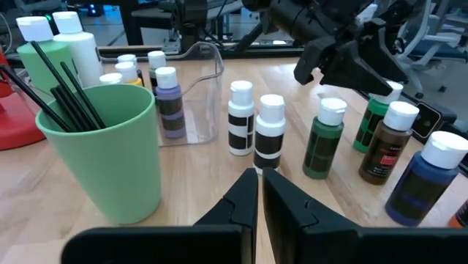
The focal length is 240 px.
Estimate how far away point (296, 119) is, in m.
0.41
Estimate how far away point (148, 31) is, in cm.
104.2
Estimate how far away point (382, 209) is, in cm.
26.1
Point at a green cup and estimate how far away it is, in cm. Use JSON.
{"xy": [110, 157], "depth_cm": 18.2}
